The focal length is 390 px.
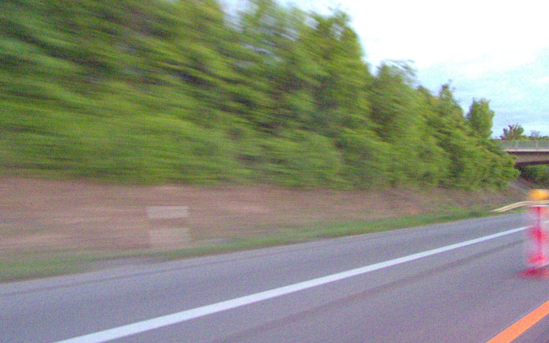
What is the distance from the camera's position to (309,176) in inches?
784

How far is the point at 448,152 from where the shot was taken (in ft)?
114

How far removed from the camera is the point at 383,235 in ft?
44.2

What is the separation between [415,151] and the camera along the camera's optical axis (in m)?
29.6

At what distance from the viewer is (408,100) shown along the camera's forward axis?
2989 cm

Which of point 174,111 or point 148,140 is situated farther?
point 174,111

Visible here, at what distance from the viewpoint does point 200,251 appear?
896 cm

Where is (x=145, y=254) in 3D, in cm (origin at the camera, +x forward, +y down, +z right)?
(858, 181, -289)

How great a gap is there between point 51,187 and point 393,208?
1869 centimetres

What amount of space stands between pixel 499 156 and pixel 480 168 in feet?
13.9

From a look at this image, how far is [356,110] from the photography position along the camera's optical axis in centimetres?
2358

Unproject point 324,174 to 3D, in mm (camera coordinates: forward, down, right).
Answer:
(21179, 186, 2645)

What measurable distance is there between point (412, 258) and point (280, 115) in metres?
14.0

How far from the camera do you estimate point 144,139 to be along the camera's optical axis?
43.0 feet

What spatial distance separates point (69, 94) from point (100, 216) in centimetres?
441

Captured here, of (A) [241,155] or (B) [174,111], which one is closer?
(B) [174,111]

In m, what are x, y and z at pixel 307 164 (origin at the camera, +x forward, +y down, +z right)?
(19.75, -0.32, 1.60)

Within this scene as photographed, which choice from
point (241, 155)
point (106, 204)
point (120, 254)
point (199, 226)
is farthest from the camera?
point (241, 155)

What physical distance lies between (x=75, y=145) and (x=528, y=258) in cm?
1206

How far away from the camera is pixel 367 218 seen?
19562 mm

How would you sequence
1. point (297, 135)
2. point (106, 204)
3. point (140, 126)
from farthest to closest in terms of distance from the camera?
point (297, 135) > point (140, 126) > point (106, 204)

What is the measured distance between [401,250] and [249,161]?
10.1 m

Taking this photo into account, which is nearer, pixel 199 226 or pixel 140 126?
pixel 199 226
